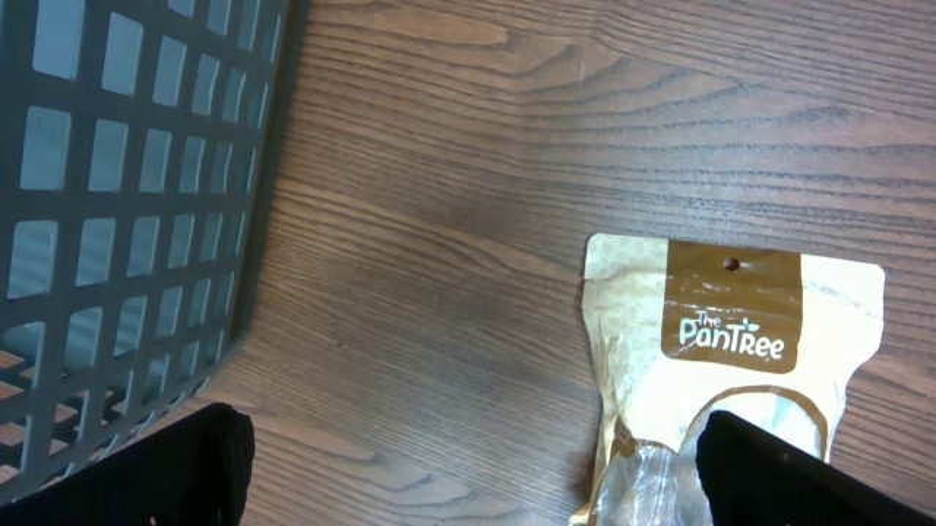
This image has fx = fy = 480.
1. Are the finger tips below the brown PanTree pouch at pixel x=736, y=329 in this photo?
yes
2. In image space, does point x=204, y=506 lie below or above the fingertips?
below
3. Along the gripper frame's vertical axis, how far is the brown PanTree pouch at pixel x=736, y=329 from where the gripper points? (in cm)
down 6.7 cm
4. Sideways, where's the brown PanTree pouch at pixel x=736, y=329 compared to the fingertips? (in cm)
right 13.9 cm
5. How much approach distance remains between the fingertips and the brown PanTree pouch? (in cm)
13.6 cm
